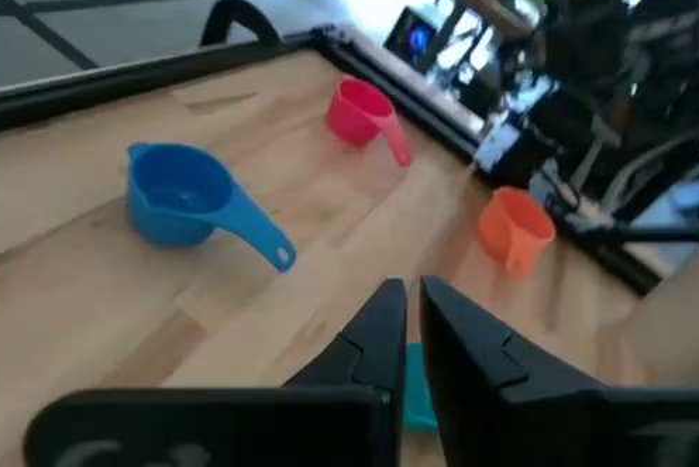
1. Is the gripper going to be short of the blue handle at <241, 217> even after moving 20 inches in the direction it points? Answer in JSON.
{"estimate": false}
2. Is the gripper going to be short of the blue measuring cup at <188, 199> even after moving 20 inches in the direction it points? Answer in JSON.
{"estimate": false}
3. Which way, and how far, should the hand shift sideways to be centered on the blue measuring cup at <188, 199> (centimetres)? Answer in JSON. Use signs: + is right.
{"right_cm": -15.9}
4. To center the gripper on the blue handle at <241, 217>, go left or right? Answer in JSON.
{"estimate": "left"}
